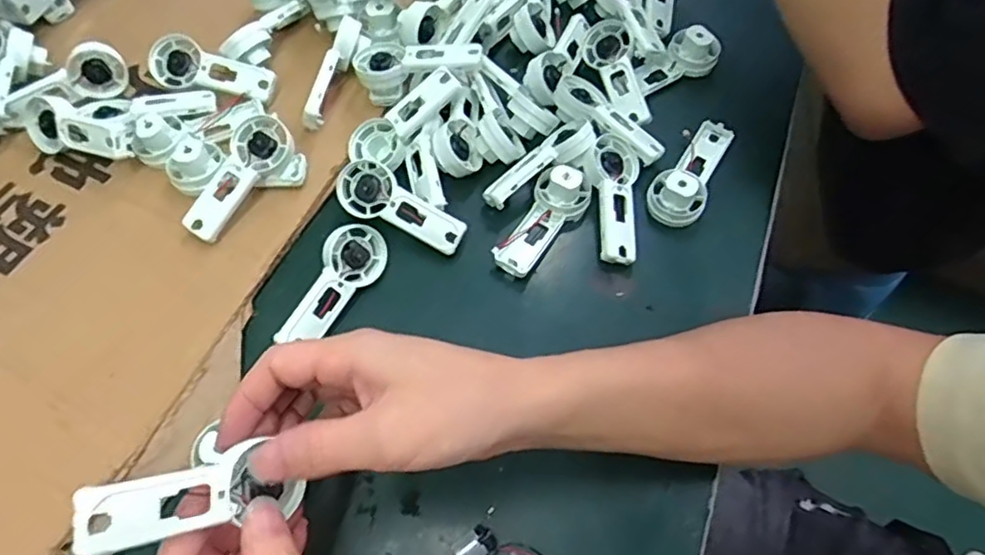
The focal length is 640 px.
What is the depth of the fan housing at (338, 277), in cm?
41.6
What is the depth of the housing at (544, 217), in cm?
44.0
